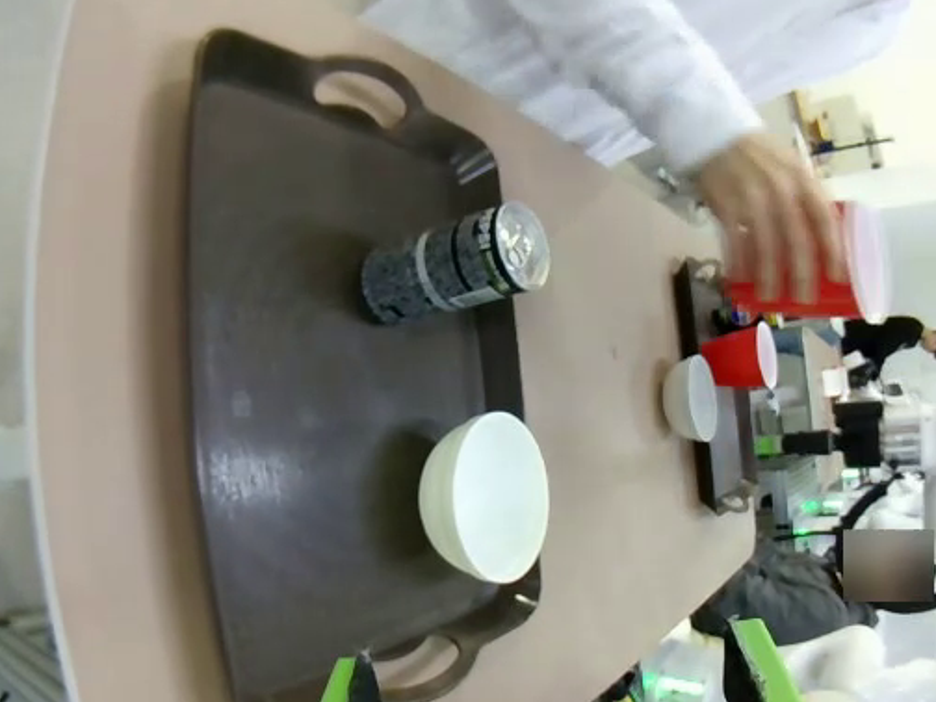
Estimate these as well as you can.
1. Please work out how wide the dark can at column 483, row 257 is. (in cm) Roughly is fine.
approx. 5cm
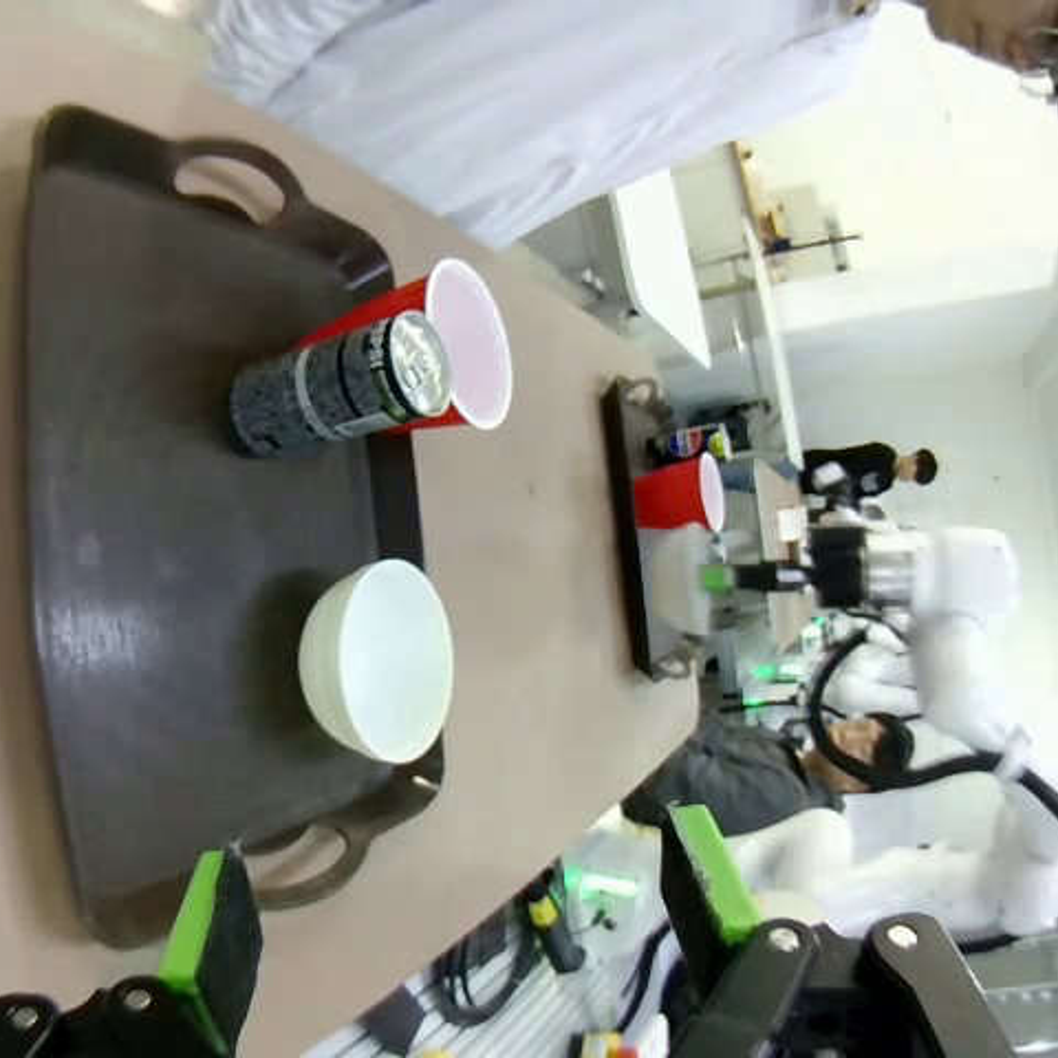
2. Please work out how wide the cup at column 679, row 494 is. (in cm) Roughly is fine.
approx. 8cm
